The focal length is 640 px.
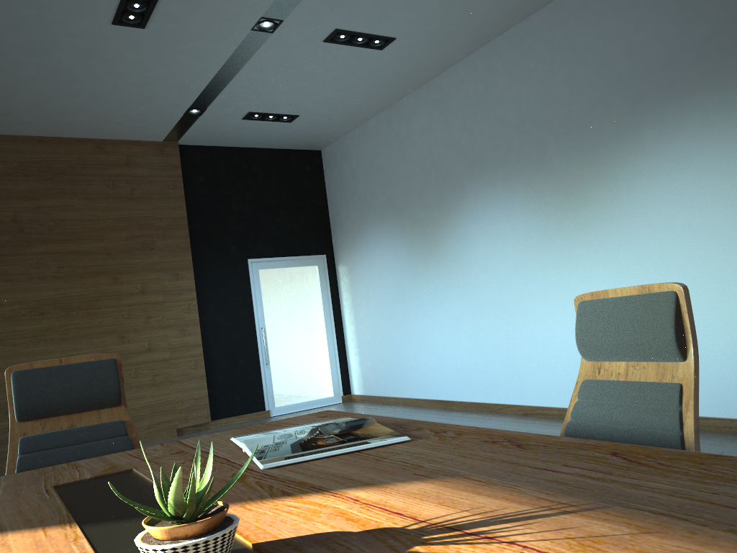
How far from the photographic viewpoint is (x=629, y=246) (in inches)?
204

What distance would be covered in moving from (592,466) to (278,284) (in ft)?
26.0

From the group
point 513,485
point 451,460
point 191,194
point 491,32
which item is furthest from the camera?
point 191,194

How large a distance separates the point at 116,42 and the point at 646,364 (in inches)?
205

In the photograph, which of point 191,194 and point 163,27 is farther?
point 191,194

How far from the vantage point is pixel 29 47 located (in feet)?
17.3

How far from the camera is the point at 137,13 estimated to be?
496 centimetres

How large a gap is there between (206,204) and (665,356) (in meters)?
7.52

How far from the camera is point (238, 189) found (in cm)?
868

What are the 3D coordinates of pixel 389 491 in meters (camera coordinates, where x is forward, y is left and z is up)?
(1.19, -0.04, -0.35)

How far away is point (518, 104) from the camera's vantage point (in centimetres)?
606

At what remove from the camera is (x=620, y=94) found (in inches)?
202

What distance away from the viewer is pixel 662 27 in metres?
4.78

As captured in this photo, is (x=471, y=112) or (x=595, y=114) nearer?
(x=595, y=114)

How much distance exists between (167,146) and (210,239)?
128cm

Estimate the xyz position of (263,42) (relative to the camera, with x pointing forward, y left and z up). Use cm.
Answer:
(571, 94, 236)

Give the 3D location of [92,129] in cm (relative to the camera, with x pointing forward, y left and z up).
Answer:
(737, 319, 203)

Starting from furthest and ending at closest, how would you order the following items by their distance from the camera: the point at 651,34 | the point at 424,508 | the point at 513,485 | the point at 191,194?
the point at 191,194, the point at 651,34, the point at 513,485, the point at 424,508

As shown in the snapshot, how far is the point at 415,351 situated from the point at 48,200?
15.3 ft

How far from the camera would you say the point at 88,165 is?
762cm

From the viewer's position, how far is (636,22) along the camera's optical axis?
496cm

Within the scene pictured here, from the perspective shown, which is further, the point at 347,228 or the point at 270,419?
the point at 347,228

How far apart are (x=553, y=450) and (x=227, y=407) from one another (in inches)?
292
